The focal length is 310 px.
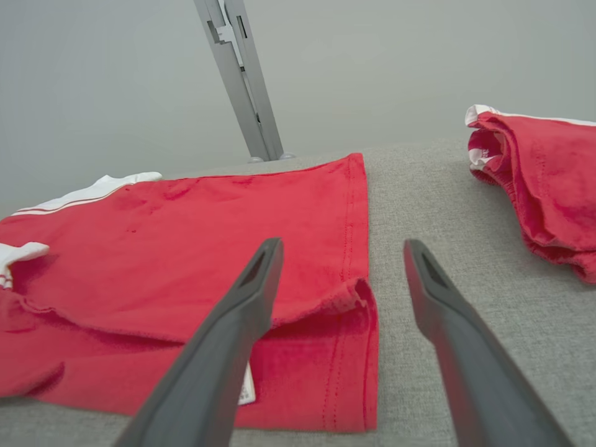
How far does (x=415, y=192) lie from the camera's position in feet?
0.841

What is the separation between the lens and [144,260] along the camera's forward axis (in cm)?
25.8

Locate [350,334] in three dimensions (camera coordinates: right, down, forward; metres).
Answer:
(0.028, 0.058, 0.159)

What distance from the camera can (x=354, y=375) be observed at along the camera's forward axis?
0.462 feet

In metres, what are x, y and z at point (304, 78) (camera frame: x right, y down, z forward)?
(0.014, -0.275, 0.585)

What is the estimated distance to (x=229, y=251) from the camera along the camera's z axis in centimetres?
24.3

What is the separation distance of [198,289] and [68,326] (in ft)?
0.286

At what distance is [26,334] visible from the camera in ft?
0.713

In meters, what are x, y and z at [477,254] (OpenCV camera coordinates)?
(0.119, 0.021, 0.191)

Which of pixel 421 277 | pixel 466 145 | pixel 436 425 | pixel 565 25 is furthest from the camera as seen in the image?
pixel 565 25

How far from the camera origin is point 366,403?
13.4 centimetres

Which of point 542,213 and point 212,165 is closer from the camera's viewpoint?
point 542,213

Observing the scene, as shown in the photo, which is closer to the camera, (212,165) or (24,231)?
(24,231)

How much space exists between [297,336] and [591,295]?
6.57 inches

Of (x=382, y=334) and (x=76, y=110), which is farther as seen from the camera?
(x=76, y=110)

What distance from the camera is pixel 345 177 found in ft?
0.947

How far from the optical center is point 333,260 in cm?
20.9

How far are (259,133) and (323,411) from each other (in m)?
0.603

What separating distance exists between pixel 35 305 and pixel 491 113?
1.181ft

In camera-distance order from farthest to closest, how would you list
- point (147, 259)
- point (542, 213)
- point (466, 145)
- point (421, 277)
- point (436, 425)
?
1. point (466, 145)
2. point (147, 259)
3. point (542, 213)
4. point (436, 425)
5. point (421, 277)

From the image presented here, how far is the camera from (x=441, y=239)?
0.207 metres

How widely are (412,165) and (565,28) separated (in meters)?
0.500
